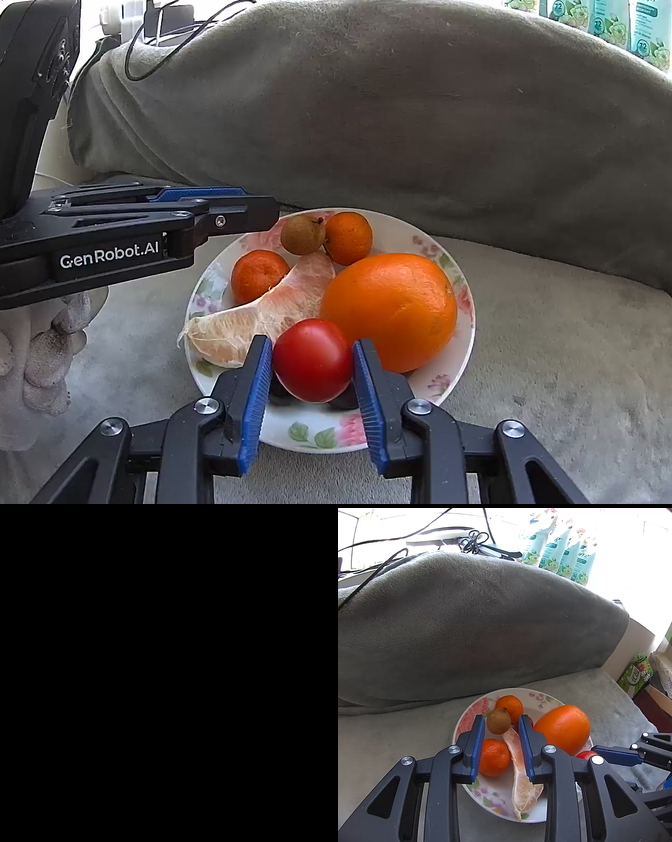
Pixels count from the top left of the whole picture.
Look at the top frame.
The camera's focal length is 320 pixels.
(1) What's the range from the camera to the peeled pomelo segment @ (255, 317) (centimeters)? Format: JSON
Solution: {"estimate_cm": 17.4}
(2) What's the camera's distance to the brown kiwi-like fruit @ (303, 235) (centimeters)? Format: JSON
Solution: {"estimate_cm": 21.2}
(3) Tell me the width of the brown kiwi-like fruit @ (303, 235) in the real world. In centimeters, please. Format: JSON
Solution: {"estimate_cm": 3.1}
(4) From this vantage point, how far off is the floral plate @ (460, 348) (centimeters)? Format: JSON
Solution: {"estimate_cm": 15.5}
